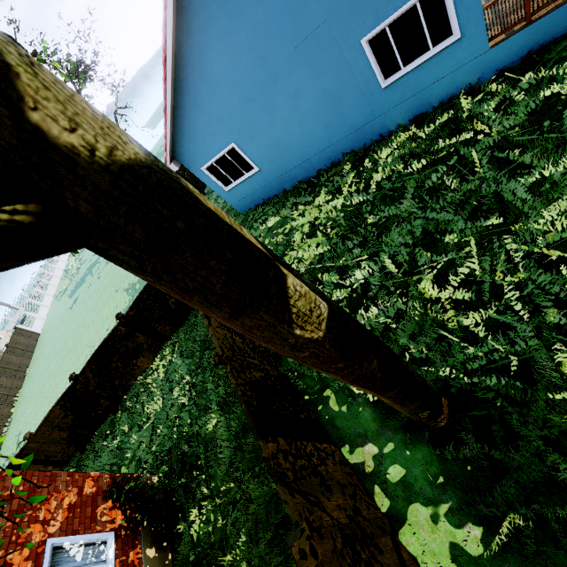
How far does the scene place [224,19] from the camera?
7.36m

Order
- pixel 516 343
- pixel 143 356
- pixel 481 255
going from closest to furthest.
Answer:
pixel 516 343
pixel 481 255
pixel 143 356

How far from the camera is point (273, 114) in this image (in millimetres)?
9328

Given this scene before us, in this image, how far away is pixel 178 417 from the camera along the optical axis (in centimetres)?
971

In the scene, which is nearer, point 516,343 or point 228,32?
point 516,343

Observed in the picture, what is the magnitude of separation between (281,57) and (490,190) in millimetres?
6498

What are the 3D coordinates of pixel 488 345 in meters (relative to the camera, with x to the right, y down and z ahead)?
(3.57, 1.09, 4.93)

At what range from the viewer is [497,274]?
560 cm

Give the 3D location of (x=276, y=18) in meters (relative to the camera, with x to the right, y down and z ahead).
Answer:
(-0.17, -6.74, 7.20)

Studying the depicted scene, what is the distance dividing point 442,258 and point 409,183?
2.46 metres

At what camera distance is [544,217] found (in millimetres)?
5562

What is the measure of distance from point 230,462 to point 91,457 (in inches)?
343

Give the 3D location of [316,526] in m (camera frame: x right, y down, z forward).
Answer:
(0.42, 3.08, 3.59)

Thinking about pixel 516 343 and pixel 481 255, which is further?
pixel 481 255

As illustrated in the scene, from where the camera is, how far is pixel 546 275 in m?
4.84

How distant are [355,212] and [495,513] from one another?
739 cm

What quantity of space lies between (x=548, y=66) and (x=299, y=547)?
10640 mm

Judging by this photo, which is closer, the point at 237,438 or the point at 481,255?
the point at 481,255

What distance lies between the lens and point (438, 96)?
27.1 ft

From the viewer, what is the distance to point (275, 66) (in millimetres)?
8117

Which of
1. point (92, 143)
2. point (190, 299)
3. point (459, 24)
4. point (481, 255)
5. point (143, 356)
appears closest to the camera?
point (92, 143)

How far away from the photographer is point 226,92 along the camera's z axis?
890 centimetres

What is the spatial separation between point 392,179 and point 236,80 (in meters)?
5.58
